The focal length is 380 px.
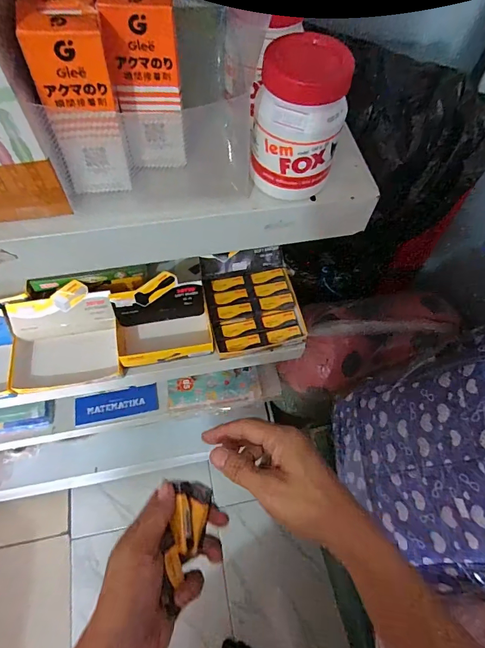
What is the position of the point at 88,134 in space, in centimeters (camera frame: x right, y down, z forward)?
(-9.5, -11.7, 23.6)

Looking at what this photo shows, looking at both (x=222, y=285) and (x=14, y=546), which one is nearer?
(x=222, y=285)

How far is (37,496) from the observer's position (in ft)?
3.686

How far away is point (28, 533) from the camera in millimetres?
1111

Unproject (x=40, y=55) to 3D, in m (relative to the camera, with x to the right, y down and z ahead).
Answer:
(-0.102, -0.135, 0.193)

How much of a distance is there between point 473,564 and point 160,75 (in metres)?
0.571

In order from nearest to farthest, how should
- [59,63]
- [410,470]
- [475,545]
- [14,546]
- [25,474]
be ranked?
1. [59,63]
2. [475,545]
3. [410,470]
4. [25,474]
5. [14,546]

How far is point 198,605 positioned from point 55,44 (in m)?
1.244

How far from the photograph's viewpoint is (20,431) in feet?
2.371

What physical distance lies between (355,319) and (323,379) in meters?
0.127

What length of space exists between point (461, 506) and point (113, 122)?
1.692ft

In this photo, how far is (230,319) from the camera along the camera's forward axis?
546 millimetres

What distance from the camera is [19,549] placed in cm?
105.5

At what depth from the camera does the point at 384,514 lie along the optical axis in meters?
0.537

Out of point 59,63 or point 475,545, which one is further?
point 475,545

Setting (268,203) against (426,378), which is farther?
(426,378)

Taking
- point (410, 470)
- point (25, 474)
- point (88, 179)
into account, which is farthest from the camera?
point (25, 474)

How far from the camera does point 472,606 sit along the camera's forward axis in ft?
1.521

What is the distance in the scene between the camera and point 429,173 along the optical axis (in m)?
0.599

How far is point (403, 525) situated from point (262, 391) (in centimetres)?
33.9

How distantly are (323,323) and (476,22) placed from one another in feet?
1.752

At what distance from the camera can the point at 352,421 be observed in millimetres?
626

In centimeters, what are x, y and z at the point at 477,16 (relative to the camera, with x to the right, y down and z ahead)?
(36.6, -47.8, 59.4)
